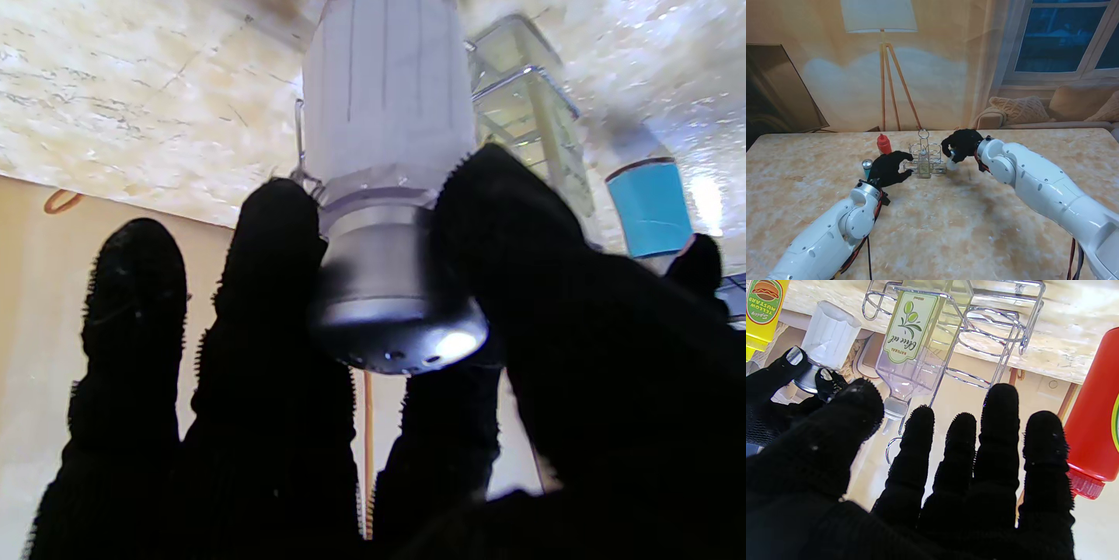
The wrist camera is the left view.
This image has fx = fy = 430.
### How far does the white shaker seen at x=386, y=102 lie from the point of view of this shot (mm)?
109mm

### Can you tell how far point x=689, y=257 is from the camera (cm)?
23.0cm

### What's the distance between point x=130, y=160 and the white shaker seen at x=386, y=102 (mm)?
220mm

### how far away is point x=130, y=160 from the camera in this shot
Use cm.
25.6cm

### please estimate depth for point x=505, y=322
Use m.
0.072m

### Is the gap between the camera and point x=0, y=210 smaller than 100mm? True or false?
False

